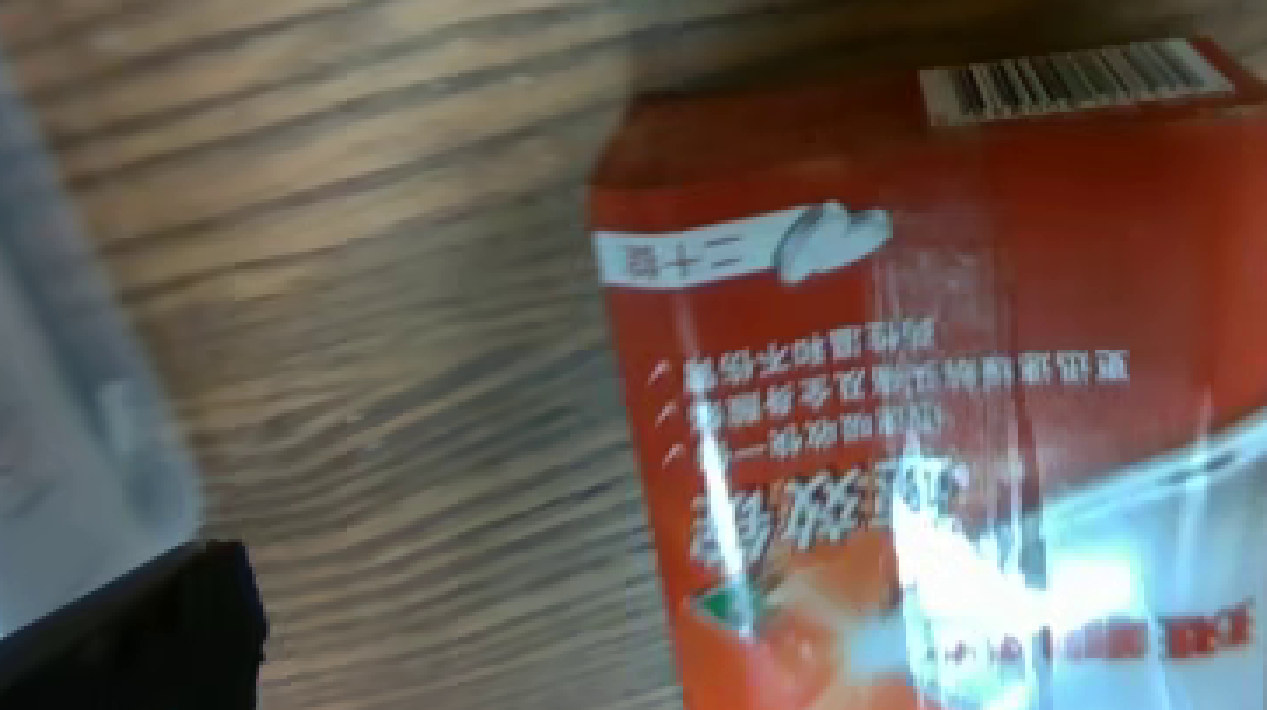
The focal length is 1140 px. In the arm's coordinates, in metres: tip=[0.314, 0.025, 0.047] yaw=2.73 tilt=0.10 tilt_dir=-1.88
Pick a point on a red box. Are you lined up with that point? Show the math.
Red box: pixel (946, 260)
Going straight down, the gripper lands at: (786, 437)
Gap right in the image: about 0.015 m
Gap up in the image: about 0.020 m
Image right, in the arm's axes = (cos(yaw), sin(yaw)) = (cos(2.73), sin(2.73)) = (-0.916, 0.400)
Image up, in the arm's axes = (-sin(yaw), cos(yaw)) = (-0.400, -0.916)
Move = gap right * image right + gap up * image up = 0.015 * (-0.916, 0.400) + 0.020 * (-0.400, -0.916) = (-0.022, -0.012) m
Target = tip + move = (0.314, 0.025) + (-0.022, -0.012) = (0.292, 0.013) m
Length of the move = sqrt((-0.022)^2 + (-0.012)^2) = 0.025 m
Lined up (within 0.02 m)? 0.025 >= 0.02, so no
